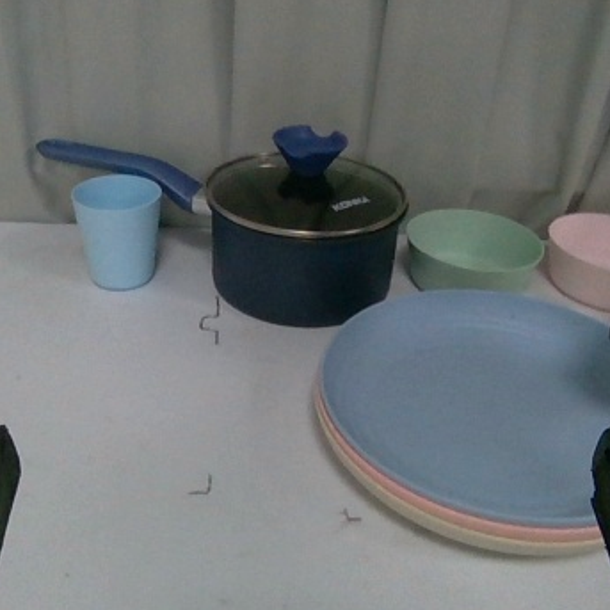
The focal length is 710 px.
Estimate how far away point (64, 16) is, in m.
0.598
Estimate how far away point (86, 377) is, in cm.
52.2
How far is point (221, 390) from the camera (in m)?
0.510
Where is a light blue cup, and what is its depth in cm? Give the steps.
Position in the image: (112, 233)
Edges: (116, 175), (116, 288)
Span in pixels = 288 − 175 = 113 px
Actual span ≈ 10.2 cm
Depth = focal length × actual span / span in pixels = 710 × 10.2 / 113 = 64.1 cm
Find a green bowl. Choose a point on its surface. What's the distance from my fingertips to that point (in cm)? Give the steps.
Where the fingertips would meet: at (287, 434), depth ≈ 10.2 cm
Green bowl: at (465, 248), depth ≈ 67.7 cm
Ahead = object depth − fingertip depth = 67.7 − 10.2 = 57.5 cm
Right of the fingertips ≈ 22.0 cm
Down from the fingertips ≈ -5.6 cm
Distance = √(ahead² + right² + down²) = √(57.5² + 22.0² + (-5.6)²) = 61.8 cm
